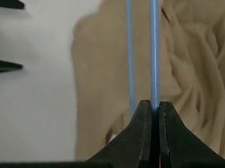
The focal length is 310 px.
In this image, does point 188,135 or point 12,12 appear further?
point 12,12

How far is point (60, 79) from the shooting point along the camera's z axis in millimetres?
473

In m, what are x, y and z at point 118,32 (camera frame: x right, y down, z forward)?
(0.008, -0.069, 0.404)

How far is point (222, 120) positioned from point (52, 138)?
238 millimetres

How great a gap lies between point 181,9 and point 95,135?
8.66 inches

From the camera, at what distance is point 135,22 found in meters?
0.413

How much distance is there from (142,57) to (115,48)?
3.7cm

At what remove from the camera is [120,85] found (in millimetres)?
410

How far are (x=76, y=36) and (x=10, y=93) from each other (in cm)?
14.0

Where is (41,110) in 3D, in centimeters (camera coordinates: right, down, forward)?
(-10.1, 3.7, 46.8)

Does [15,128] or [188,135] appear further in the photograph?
[15,128]

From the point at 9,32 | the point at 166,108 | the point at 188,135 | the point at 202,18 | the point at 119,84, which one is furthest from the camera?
the point at 9,32

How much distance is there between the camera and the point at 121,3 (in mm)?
416

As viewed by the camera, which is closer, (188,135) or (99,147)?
(188,135)

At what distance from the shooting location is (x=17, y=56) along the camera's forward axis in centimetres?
49.3

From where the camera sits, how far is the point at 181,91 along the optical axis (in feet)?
1.252

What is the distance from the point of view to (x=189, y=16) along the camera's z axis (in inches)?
17.50

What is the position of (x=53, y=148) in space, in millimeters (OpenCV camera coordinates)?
(-80, 89, 453)

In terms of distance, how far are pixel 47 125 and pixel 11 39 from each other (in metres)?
0.150

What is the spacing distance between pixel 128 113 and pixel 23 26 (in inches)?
8.94

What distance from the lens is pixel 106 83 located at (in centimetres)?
41.7

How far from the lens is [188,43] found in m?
0.416

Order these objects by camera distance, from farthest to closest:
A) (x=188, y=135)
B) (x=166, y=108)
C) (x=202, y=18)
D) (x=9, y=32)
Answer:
(x=9, y=32)
(x=202, y=18)
(x=166, y=108)
(x=188, y=135)
